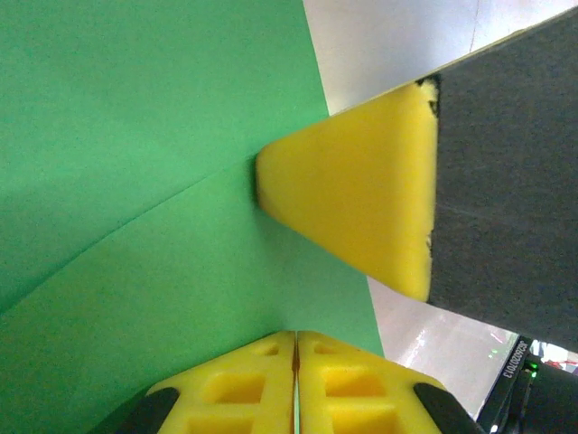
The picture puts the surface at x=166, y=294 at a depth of 6.9 cm.
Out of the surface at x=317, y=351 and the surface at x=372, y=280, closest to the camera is the surface at x=317, y=351.
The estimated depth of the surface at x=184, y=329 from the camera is 7.3 cm.
